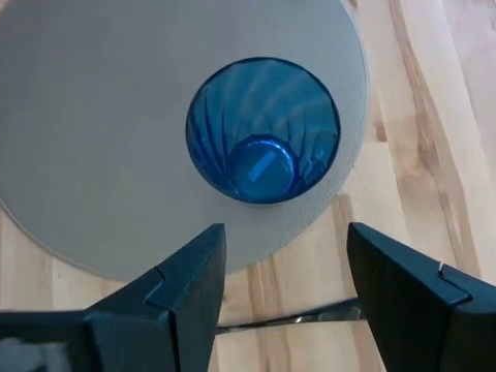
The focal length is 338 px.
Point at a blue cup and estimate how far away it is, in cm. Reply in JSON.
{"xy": [262, 128], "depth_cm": 29.3}
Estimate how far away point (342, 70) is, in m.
0.324
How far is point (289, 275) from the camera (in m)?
0.285
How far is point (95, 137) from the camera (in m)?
0.307
